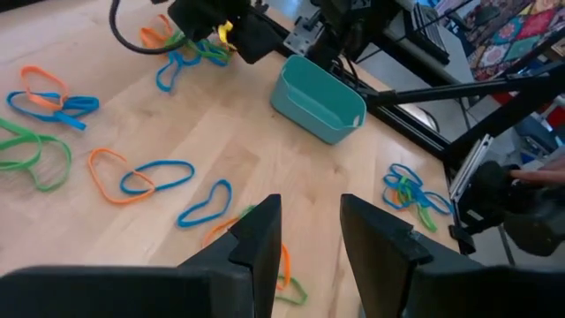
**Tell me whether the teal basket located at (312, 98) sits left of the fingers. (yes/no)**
No.

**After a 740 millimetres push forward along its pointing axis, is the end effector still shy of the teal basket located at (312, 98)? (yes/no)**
No.

